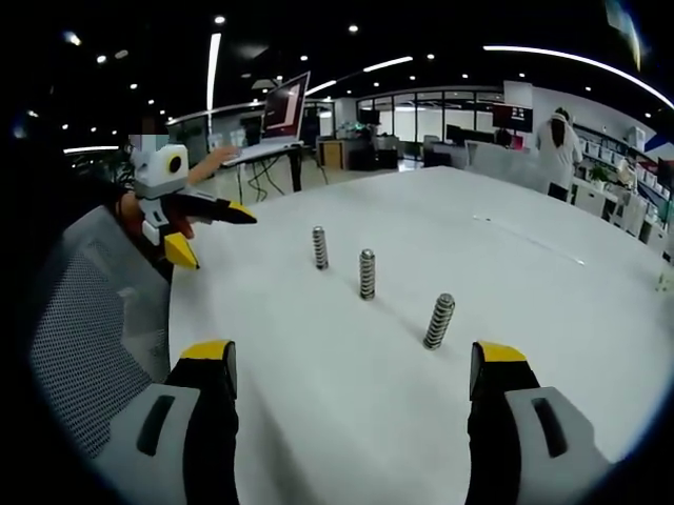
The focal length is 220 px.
**Question:** Who's farther from the camera here, the spot at pixel <353, 214> or the spot at pixel <359, 144>?
**Answer:** The spot at pixel <359, 144>

**Question:** What is the depth value of the spot at pixel <345, 255>?
**Answer:** 32.7 cm

**Question:** Camera-to-spot at pixel <342, 125> range?
**Answer:** 514.9 cm

**Question:** i need the depth for the spot at pixel <272, 118>
**Answer:** 73.2 cm

**Question:** Tell me if the spot at pixel <488, 234> is beyond 60 cm from the camera. (yes/no)
**Answer:** No

**Question:** What distance separates the spot at pixel <212, 228> from the camera?
**Answer:** 46.0 cm

